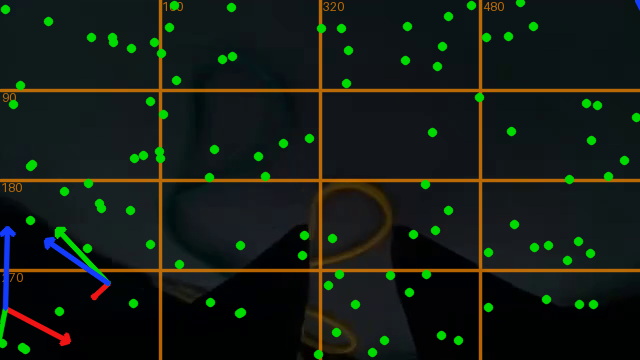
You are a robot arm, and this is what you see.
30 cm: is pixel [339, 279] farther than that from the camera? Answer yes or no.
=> no
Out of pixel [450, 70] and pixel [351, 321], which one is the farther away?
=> pixel [351, 321]
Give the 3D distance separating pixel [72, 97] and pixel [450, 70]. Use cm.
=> 10.9
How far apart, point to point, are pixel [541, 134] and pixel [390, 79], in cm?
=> 4.3
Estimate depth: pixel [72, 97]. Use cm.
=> 9.8
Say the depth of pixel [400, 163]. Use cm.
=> 9.7
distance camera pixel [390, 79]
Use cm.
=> 8.0
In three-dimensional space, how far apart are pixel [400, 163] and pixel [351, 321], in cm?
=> 10.6
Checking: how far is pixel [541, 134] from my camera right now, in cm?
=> 8.5
